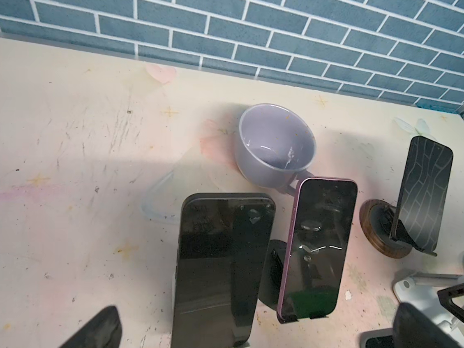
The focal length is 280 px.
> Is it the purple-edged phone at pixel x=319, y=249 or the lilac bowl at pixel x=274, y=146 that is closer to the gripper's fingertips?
purple-edged phone
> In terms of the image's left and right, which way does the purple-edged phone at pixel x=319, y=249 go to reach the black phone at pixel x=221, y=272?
left
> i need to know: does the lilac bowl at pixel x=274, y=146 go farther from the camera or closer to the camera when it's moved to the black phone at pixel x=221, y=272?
closer
